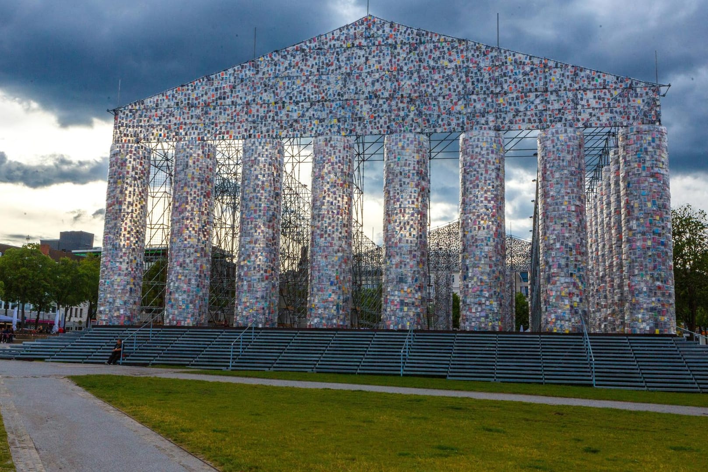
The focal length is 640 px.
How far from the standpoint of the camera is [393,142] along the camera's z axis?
33031 mm

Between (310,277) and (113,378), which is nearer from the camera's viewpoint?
(113,378)

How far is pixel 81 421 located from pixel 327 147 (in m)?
24.0

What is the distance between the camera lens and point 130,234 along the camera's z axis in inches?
1406

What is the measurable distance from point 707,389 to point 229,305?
102 feet

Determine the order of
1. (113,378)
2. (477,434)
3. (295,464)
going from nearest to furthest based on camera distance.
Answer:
(295,464) < (477,434) < (113,378)

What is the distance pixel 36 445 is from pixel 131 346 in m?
22.8

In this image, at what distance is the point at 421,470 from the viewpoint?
315 inches

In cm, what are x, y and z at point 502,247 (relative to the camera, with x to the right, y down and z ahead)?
(736, 58, 3155)

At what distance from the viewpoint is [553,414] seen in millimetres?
14070

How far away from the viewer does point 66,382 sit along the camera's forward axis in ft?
62.3

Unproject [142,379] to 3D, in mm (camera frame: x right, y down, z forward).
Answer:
(-6598, 4490, 19906)

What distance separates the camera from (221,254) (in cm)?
4609

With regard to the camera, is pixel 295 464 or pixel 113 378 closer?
pixel 295 464

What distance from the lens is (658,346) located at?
2719 cm

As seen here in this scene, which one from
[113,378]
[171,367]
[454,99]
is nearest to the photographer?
[113,378]

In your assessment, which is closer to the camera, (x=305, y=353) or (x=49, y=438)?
(x=49, y=438)

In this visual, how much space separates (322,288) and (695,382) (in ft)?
55.8

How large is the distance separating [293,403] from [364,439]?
15.4ft

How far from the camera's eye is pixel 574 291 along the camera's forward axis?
30.2 m

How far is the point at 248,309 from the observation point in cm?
3344

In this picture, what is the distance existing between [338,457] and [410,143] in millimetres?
25483

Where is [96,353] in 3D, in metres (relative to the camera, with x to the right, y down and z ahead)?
(-12.23, 5.60, 30.38)
